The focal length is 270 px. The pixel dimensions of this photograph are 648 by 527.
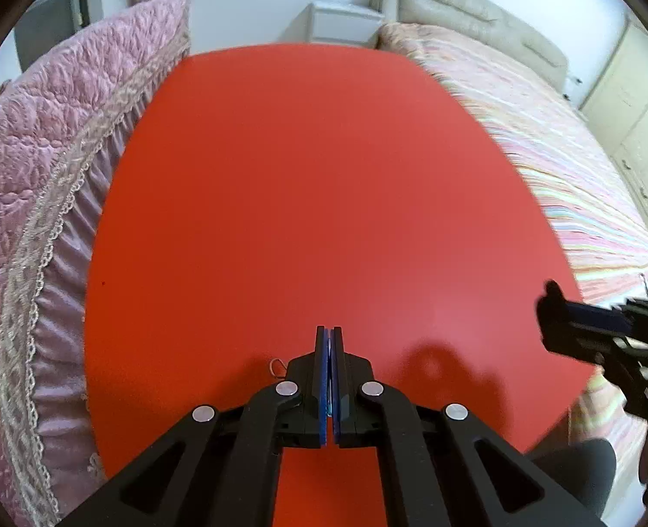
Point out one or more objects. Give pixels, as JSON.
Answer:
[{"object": "white cabinet", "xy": [343, 21]}]

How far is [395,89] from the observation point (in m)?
0.353

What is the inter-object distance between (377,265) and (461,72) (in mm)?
968

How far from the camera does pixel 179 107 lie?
277mm

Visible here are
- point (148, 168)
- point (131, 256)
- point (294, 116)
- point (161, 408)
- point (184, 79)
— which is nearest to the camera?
point (161, 408)

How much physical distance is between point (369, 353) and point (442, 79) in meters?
0.839

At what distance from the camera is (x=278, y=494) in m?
0.117

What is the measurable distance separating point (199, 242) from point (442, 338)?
0.198 meters

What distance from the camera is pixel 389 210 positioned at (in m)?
0.226

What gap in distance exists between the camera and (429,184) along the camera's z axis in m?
0.251

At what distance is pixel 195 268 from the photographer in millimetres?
180

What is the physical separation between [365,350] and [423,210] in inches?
5.55

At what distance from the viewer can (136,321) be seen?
155 mm

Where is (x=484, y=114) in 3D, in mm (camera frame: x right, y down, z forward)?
(415, -392, 521)

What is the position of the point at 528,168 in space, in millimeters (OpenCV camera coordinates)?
(448, -212, 429)

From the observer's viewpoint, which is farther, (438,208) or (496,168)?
(496,168)

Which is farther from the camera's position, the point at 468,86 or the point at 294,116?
the point at 468,86

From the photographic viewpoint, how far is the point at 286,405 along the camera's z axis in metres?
0.072
